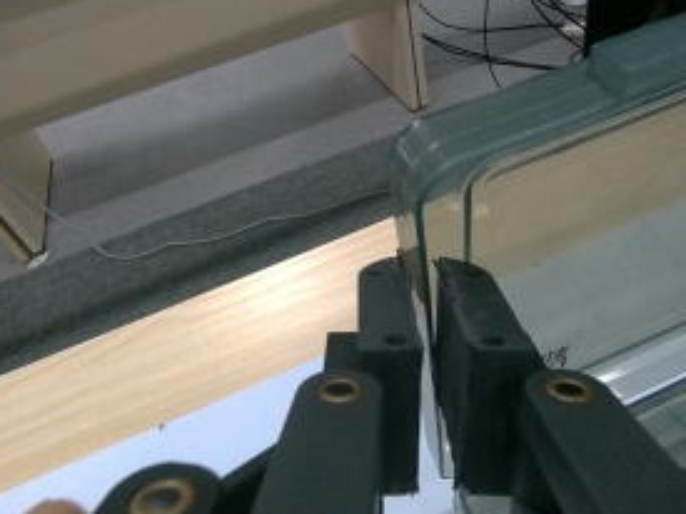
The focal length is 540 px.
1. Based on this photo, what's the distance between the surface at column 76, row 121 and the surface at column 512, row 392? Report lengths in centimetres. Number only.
237.4
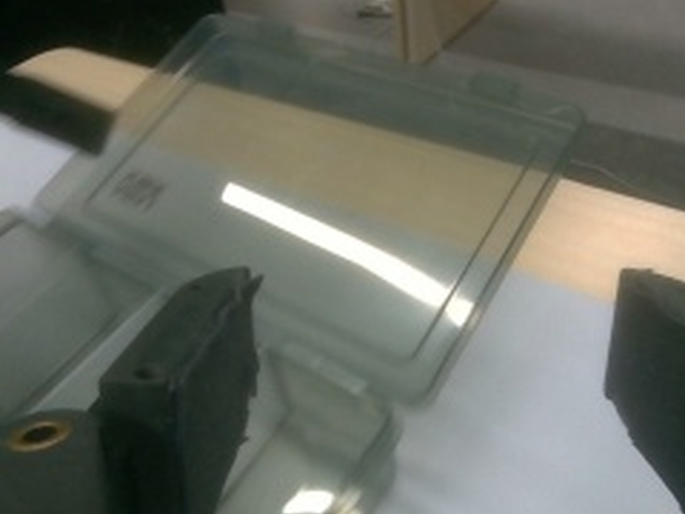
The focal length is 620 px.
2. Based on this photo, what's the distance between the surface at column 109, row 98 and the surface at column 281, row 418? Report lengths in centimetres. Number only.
35.2
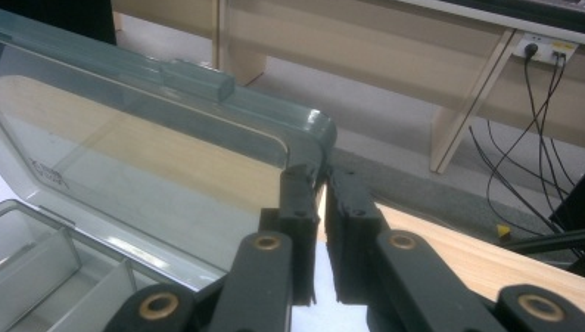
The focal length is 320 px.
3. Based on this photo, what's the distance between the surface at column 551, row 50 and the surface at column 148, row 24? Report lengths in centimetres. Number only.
264.8
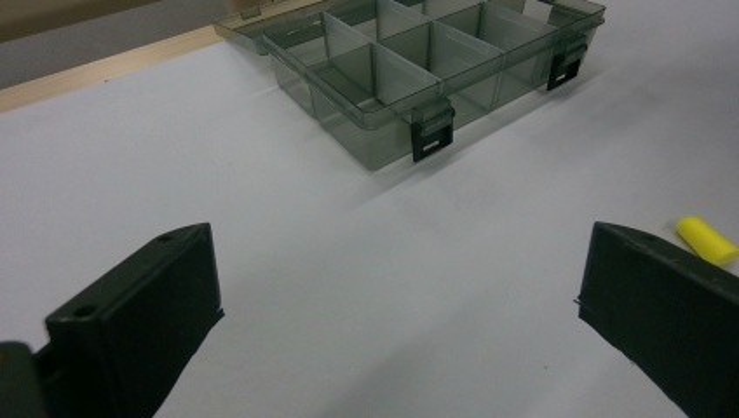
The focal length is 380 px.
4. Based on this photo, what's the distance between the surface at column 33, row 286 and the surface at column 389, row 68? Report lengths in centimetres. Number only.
22.0
